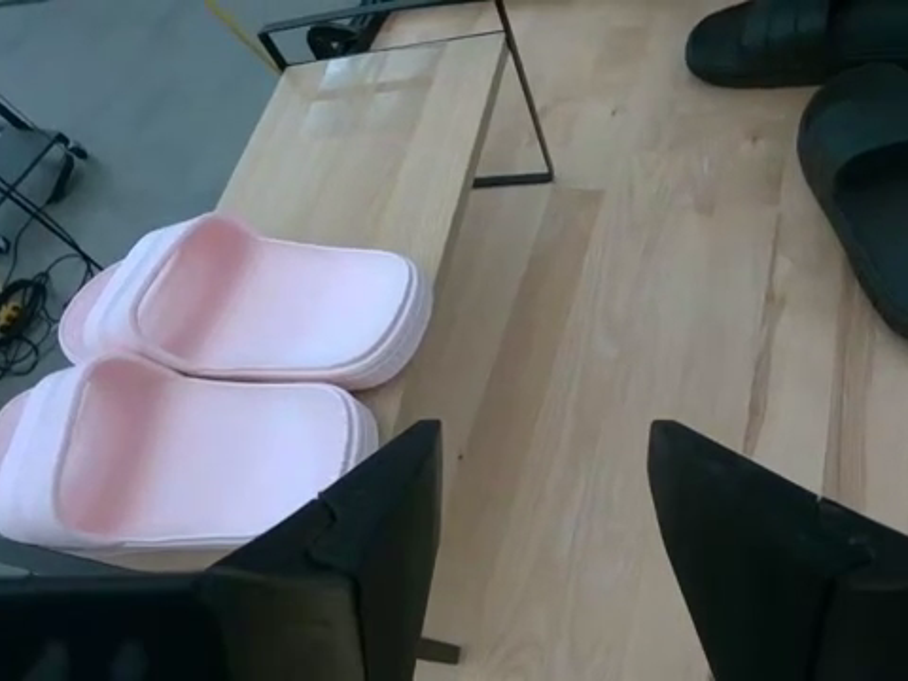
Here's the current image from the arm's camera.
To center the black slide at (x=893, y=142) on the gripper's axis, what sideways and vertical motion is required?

0.252 meters right, 0.045 meters up

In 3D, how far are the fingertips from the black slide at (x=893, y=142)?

around 0.416 meters

